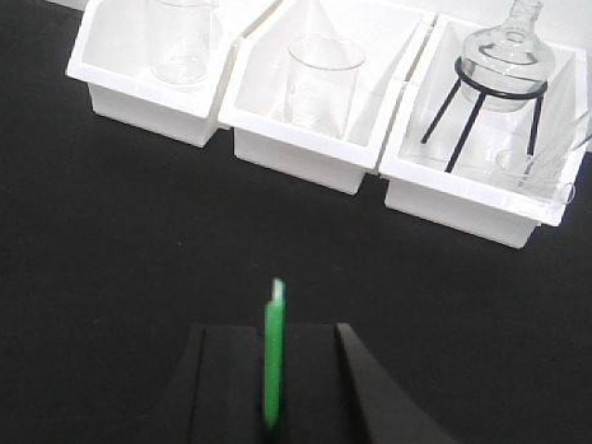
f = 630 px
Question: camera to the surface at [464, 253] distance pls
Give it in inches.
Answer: About 22.4 inches from the camera.

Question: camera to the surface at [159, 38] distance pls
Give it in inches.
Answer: About 27.7 inches from the camera.

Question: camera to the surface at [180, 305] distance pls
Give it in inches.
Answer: About 18.8 inches from the camera.

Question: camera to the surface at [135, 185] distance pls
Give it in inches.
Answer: About 22.7 inches from the camera.

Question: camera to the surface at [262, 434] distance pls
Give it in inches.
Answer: About 3.5 inches from the camera.

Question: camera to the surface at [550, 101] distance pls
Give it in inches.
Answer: About 25.0 inches from the camera.

